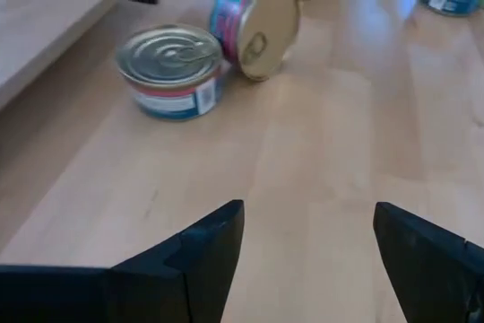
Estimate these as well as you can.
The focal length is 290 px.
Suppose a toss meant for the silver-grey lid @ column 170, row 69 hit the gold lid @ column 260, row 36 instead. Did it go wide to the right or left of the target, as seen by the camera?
Right.
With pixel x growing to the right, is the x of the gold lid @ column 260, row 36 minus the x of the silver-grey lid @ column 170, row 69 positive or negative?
Positive.
